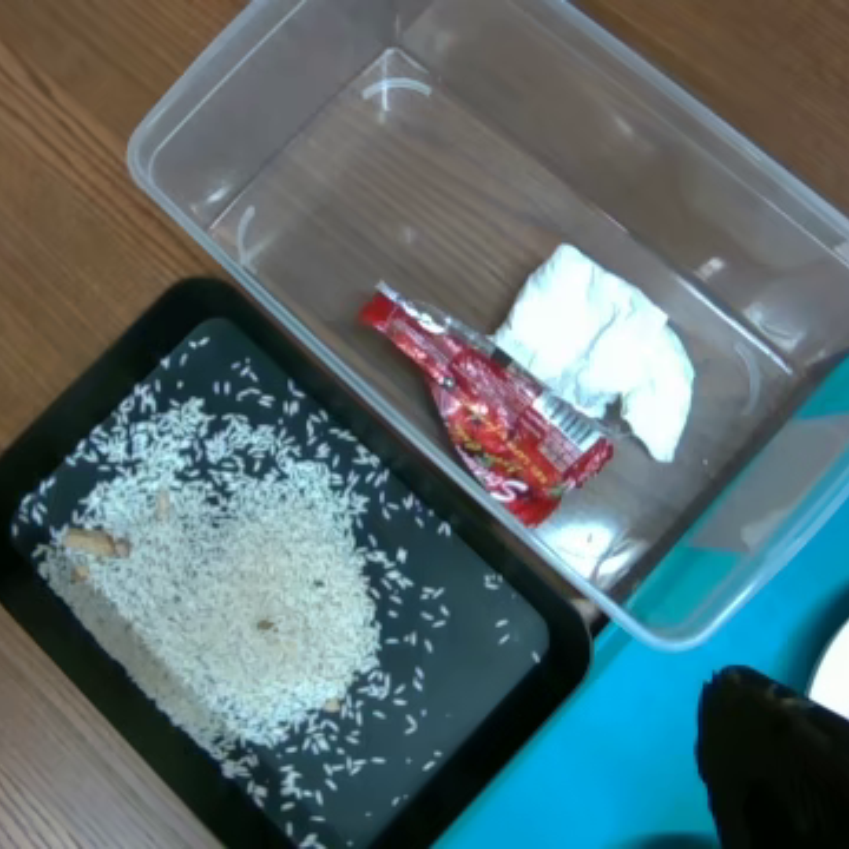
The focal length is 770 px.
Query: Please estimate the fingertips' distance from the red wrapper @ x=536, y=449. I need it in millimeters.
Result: 284mm
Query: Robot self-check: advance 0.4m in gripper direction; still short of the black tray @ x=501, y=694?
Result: nope
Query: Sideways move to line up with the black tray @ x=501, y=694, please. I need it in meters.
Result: right: 0.082m
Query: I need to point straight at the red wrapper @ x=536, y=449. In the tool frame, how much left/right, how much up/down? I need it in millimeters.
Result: right: 94mm; down: 96mm
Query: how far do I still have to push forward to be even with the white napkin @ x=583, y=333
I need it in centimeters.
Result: 28.4cm
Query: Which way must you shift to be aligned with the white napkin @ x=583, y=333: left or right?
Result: right
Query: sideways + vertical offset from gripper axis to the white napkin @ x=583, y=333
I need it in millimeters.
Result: right: 119mm; down: 50mm
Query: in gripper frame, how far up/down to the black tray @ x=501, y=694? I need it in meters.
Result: down: 0.216m
